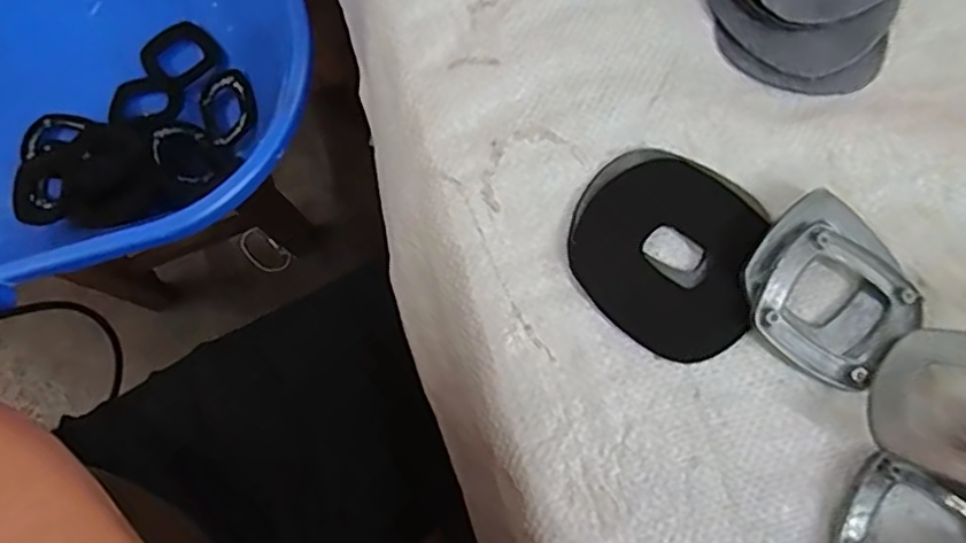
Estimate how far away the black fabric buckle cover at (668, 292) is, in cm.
29.2
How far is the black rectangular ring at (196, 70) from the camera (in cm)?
59.8
